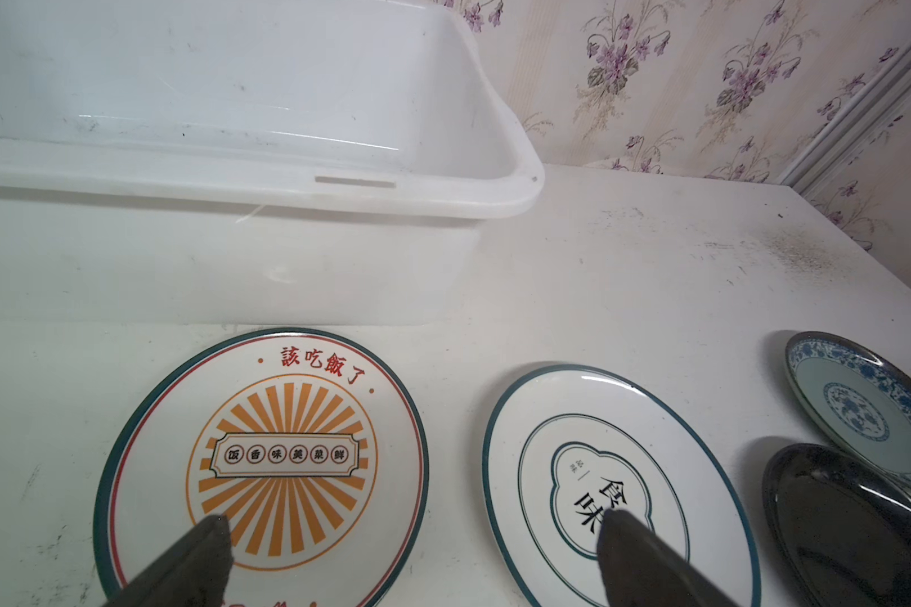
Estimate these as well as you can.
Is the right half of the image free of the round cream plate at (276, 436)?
yes
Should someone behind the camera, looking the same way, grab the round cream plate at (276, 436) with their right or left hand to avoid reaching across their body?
left
